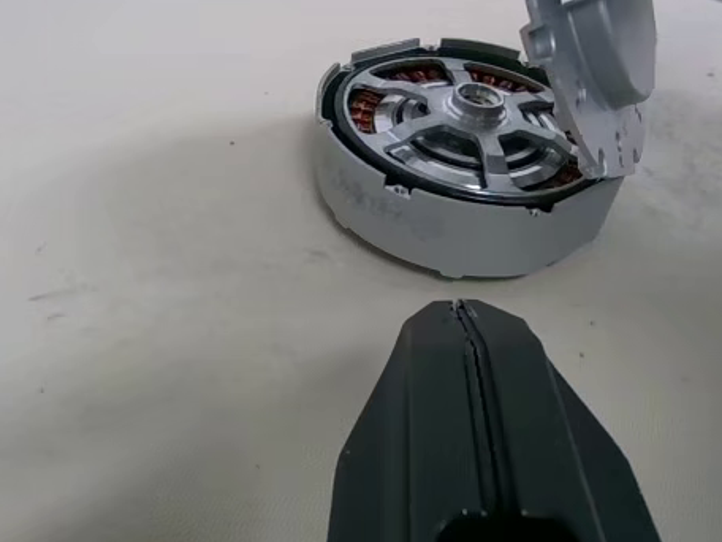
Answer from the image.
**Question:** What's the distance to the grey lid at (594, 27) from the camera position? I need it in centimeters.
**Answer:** 13.2 centimeters

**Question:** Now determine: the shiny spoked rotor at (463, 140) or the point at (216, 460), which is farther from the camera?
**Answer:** the shiny spoked rotor at (463, 140)

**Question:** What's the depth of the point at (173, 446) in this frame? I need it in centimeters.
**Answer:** 12.6 centimeters

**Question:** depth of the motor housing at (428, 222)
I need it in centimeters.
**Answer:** 16.0 centimeters

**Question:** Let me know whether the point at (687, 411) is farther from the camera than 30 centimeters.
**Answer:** no

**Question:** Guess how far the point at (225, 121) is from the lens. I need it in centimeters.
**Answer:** 21.1 centimeters

